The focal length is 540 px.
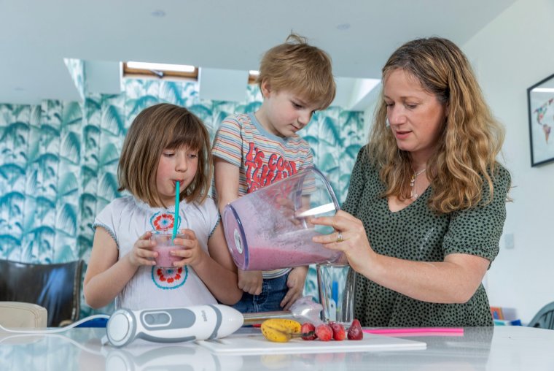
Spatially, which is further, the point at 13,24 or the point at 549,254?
the point at 13,24

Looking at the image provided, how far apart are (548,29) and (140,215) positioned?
3.30 m

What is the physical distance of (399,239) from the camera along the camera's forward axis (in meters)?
1.36

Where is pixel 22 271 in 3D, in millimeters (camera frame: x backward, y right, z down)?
(-5246, -2457, 828)

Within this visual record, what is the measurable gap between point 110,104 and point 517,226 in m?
5.03

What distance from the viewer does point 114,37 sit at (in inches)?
194

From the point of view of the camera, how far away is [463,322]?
1306 millimetres

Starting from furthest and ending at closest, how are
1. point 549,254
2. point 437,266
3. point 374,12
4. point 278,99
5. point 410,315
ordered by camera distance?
point 374,12 > point 549,254 > point 278,99 > point 410,315 > point 437,266

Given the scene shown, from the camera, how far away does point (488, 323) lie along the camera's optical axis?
134cm

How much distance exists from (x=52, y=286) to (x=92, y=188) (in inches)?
72.4

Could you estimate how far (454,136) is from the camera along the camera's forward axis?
133 cm

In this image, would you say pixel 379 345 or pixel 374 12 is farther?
pixel 374 12

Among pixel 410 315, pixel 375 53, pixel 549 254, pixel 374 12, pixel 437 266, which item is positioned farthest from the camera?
pixel 375 53

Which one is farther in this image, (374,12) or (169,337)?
(374,12)

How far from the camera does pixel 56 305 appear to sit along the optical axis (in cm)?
501

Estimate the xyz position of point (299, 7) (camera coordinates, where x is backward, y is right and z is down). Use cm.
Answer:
(-427, 17, -140)

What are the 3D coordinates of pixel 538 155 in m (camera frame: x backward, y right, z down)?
(-3.64, 1.75, -0.20)

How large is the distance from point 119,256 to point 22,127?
624 cm

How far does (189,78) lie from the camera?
702cm

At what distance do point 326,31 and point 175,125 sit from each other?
3.59m

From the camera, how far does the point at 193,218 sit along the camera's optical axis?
4.77ft

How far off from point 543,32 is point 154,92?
472 centimetres

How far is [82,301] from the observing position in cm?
674
